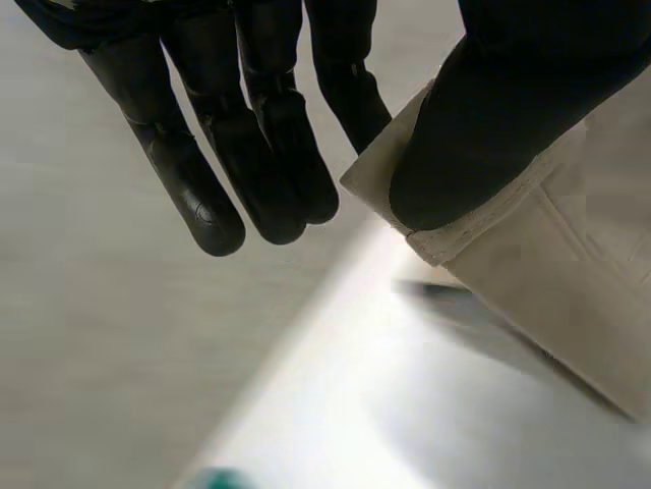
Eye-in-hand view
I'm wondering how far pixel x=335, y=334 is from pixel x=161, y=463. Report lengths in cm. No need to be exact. 34 cm.
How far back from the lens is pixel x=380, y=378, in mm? 353 mm.
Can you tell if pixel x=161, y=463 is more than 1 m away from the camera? No.
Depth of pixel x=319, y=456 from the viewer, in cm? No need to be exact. 35 cm.
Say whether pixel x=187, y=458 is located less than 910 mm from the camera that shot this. Yes.
